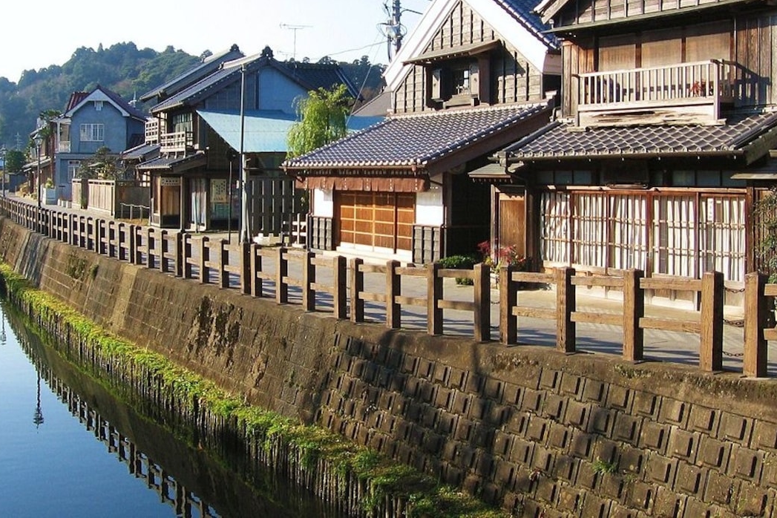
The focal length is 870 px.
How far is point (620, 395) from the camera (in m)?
8.75
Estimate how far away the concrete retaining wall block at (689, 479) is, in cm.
782.4
